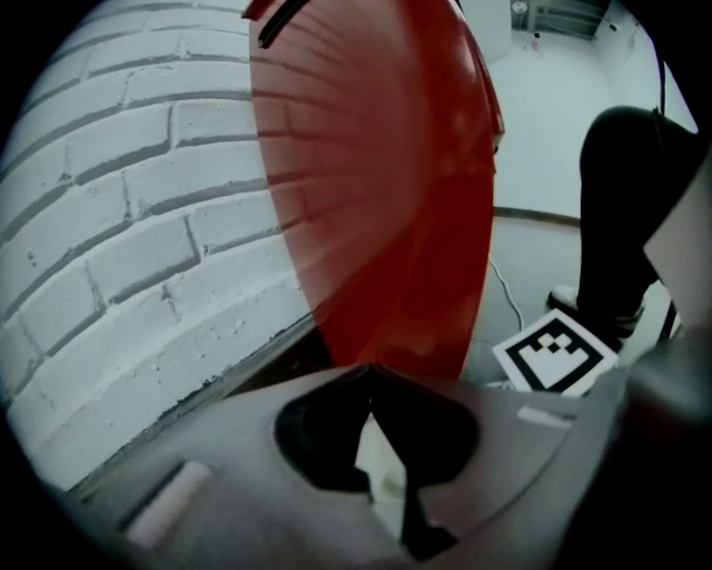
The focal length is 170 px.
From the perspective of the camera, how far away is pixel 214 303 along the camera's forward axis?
0.16 m

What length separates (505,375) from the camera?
0.23 metres

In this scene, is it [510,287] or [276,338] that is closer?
[276,338]

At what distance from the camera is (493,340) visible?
303 mm

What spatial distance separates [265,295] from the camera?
209 mm

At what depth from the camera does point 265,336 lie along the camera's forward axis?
215 millimetres

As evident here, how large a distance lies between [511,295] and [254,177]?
634 mm

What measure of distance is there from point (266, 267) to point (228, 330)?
0.09 metres

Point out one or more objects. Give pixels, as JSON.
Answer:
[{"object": "white brick wall", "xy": [134, 222]}]

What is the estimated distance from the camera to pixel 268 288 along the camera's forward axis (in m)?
0.21

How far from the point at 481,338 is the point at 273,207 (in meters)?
0.46

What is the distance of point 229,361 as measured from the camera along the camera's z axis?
0.570 feet

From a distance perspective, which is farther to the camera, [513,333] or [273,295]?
[513,333]

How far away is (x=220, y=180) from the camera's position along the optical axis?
13.7cm

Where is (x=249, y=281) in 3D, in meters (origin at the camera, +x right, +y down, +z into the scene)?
(-0.139, -0.002, 0.189)

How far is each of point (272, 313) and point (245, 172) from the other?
7.40 inches

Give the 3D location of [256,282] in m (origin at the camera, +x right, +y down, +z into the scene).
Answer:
(-0.134, -0.001, 0.197)

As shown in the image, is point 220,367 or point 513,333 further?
point 513,333
